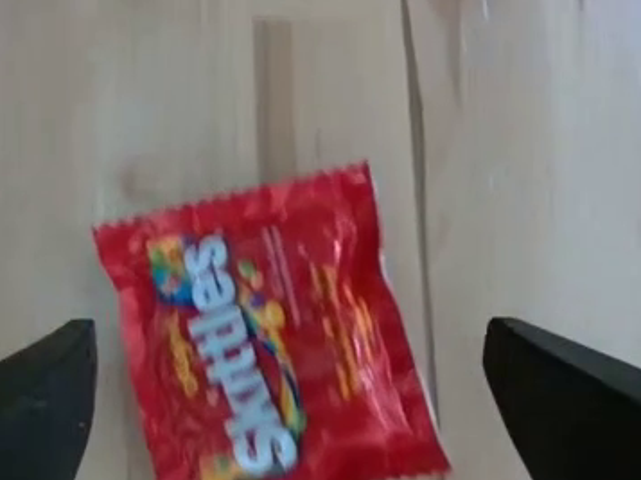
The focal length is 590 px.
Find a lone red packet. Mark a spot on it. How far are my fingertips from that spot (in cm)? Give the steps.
Where the fingertips would meet: pixel (309, 351), depth ≈ 10.9 cm
Lone red packet: pixel (266, 355), depth ≈ 14.5 cm
Forward = object depth − fingertip depth = 14.5 − 10.9 = 3.6 cm
Right of the fingertips ≈ -0.7 cm
Down from the fingertips ≈ 0.7 cm
Straight-line distance = √(forward² + right² + down²) = √(3.6² + (-0.7)² + 0.7²) = 3.7 cm
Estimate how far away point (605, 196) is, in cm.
16.7
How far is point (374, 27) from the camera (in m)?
0.167
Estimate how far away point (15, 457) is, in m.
0.074
